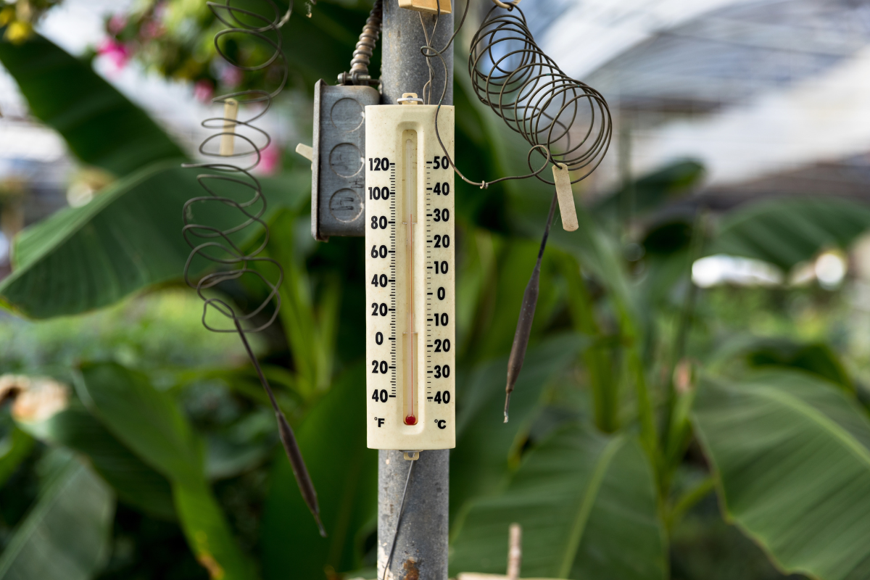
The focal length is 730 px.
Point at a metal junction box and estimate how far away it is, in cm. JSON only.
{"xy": [339, 160], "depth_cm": 47.6}
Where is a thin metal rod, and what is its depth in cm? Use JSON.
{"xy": [525, 315], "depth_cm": 46.9}
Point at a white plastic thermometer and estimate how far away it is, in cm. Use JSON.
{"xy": [409, 278], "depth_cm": 46.1}
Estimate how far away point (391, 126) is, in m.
0.450
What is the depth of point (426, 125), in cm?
45.0
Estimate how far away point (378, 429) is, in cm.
45.7
